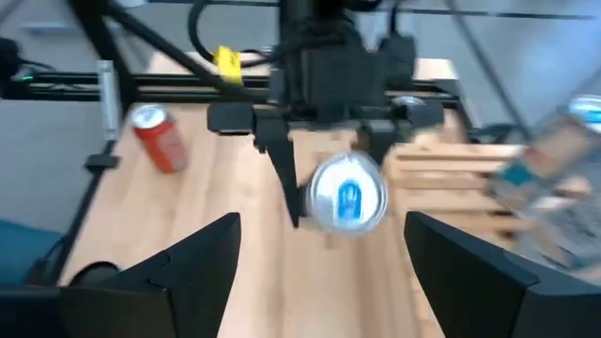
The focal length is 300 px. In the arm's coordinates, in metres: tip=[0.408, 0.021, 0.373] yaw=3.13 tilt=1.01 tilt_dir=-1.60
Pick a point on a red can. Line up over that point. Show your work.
Red can: at (153, 122)
Going straight down, the gripper lands: below the picture
Offset right in the picture ≈ -0.231 m
Offset up in the picture ≈ 0.294 m
Picture right, in the arm's axes = (cos(yaw), sin(yaw)) = (cos(3.13), sin(3.13)) = (-1.000, 0.012)
Picture up, in the arm's axes = (-sin(yaw), cos(yaw)) = (-0.012, -1.000)
Move = offset right · picture right + offset up · picture up = -0.231 · (-1.000, 0.012) + 0.294 · (-0.012, -1.000) = (0.227, -0.297) m
New position = tip + move = (0.408, 0.021) + (0.227, -0.297) = (0.635, -0.276) m
Length of the move = √(0.227² + (-0.297)²) = 0.374 m
Already lined up (within 0.02 m)? 0.374 ≥ 0.02, so no
